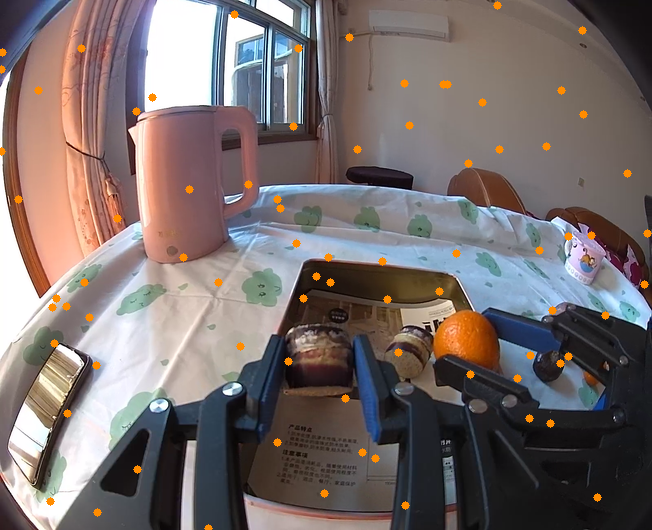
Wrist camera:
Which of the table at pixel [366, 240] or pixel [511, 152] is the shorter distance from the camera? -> The table at pixel [366, 240].
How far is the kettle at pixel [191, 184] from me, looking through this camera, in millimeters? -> Approximately 275 mm.
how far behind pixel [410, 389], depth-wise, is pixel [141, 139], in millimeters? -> Approximately 144 mm.
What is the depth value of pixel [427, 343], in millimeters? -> Approximately 163 mm.
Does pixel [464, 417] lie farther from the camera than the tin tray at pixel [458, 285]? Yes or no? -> No.
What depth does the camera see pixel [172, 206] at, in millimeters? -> Approximately 274 mm.
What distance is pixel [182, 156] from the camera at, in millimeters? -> Approximately 249 mm.
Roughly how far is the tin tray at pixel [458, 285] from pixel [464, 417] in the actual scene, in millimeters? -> Approximately 166 mm.
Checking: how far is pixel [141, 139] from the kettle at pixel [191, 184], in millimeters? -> Approximately 98 mm.
